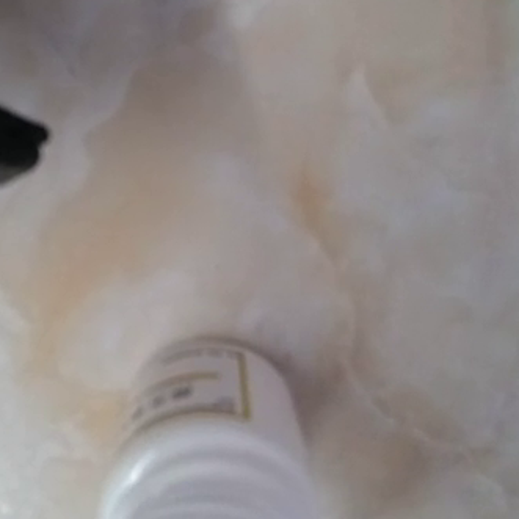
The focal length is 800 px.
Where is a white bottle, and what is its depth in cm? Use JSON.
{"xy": [210, 479], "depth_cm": 10.4}
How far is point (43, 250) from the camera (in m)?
0.15
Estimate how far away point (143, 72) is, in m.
0.14
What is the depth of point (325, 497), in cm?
15.6
